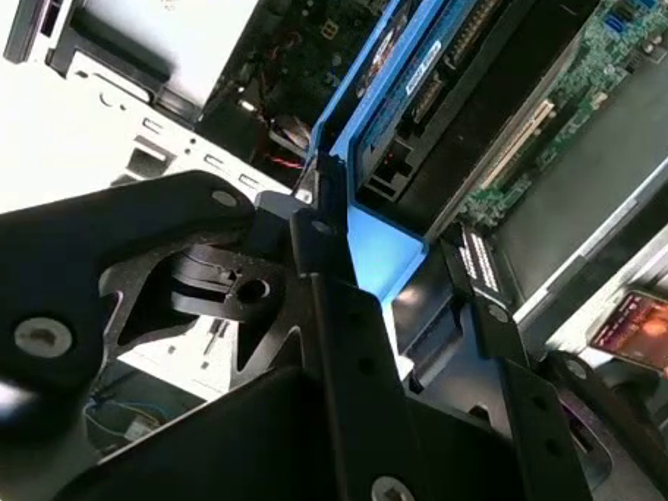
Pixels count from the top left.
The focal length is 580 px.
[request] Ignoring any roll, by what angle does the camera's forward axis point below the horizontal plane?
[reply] 58 degrees
